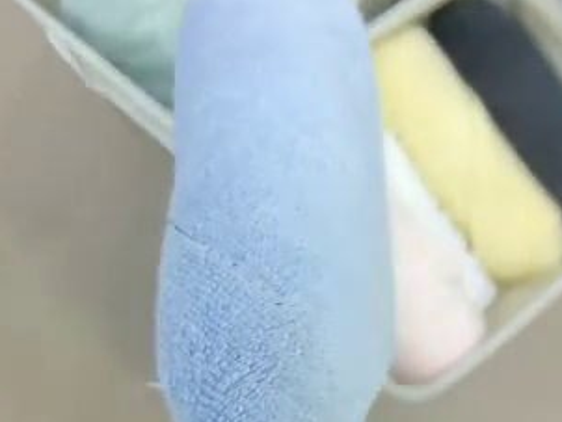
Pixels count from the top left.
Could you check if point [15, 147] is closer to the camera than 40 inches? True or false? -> True.
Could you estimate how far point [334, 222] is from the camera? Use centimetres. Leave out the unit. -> 15
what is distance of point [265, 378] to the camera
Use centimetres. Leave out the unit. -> 13
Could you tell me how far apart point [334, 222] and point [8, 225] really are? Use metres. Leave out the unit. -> 0.49
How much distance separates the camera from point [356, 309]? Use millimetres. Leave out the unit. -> 148
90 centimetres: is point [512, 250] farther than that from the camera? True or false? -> False.
